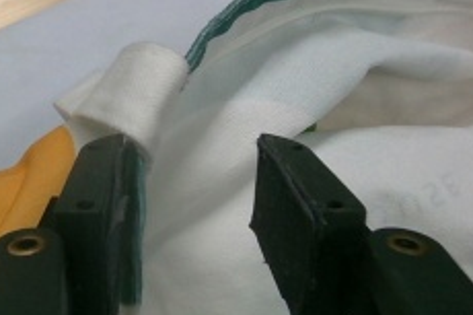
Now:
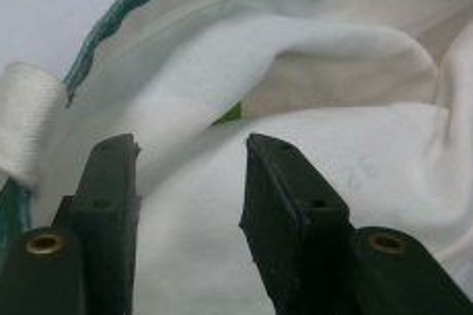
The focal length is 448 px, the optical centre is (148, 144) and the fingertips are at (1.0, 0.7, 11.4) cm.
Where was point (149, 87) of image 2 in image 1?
[245, 90]
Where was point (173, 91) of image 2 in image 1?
[269, 96]
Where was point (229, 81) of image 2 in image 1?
[324, 90]
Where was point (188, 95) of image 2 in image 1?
[284, 101]
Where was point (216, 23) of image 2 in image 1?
[310, 35]
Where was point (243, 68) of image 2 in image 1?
[338, 79]
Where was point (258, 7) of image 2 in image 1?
[345, 22]
